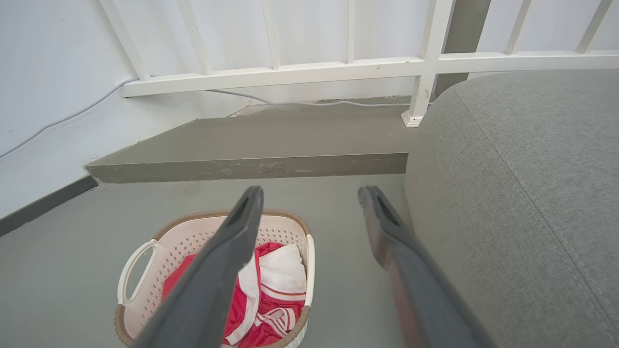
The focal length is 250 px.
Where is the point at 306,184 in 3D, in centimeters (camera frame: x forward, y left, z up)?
(68.8, 0.5, -2.8)

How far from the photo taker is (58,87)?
1.952 feet

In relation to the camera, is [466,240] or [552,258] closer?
[552,258]

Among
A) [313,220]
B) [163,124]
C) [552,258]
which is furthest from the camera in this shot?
[163,124]

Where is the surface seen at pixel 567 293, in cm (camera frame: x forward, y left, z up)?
(16.6, -17.9, -8.3)

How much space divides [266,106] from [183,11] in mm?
409

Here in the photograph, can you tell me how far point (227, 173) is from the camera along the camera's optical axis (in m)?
0.718

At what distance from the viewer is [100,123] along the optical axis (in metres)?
0.699

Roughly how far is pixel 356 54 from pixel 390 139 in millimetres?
361

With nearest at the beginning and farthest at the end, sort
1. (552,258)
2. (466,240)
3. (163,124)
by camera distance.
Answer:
(552,258)
(466,240)
(163,124)

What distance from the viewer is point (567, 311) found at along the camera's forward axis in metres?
0.161

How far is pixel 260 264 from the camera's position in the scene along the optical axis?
0.457 metres

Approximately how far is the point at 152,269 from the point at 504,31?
1.066 m

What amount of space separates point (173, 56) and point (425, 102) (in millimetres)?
765

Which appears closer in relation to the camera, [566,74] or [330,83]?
[566,74]

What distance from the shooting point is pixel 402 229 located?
82mm

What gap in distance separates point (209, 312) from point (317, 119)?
77.5cm

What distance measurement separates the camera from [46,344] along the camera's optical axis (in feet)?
1.421

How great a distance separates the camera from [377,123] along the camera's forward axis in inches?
29.82

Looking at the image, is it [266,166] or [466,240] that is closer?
[466,240]

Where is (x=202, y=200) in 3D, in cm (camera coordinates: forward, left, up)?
(68.0, 29.4, -7.3)

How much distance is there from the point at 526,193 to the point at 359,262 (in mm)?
344

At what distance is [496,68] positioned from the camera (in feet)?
2.026
